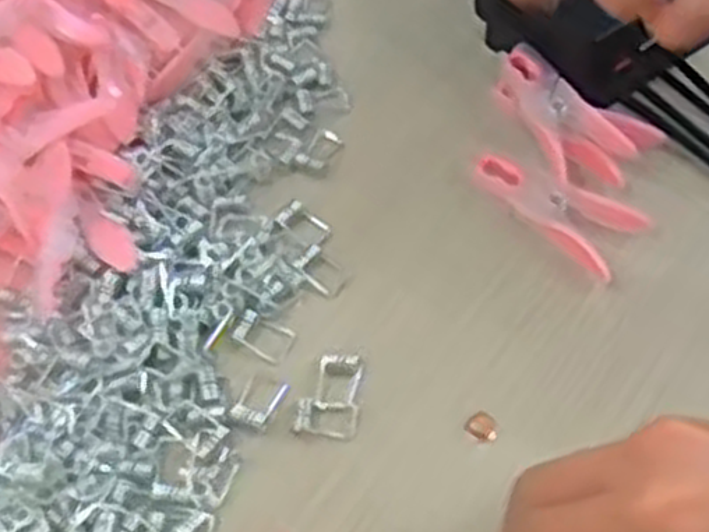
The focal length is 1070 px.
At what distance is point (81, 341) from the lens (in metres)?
0.41

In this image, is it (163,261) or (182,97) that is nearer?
(163,261)

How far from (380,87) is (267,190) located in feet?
0.24

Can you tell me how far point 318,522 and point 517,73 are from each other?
21.1 cm

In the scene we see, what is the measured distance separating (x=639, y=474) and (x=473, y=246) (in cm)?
16.1

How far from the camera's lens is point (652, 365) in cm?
40.2

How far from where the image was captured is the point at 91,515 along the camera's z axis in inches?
14.68

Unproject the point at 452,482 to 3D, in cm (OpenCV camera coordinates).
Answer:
(3.5, 7.7, 38.3)

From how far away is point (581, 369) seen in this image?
0.40m

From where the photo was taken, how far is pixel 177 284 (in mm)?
421

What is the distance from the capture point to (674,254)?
42.8cm

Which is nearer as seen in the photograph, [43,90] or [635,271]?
[635,271]

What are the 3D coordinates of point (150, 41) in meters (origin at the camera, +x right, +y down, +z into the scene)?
(-0.091, -0.101, 0.490)

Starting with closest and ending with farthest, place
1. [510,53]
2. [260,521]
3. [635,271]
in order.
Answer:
1. [260,521]
2. [635,271]
3. [510,53]

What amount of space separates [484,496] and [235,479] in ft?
0.29

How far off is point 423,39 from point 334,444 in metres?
0.20

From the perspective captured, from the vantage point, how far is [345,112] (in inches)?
18.93

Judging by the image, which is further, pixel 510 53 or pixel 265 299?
pixel 510 53

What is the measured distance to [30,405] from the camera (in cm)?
39.8

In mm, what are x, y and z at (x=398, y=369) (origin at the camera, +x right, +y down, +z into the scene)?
(17, 39, 408)

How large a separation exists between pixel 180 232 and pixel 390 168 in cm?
9.1

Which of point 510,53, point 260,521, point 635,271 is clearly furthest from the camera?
point 510,53

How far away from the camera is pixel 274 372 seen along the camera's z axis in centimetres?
41.0
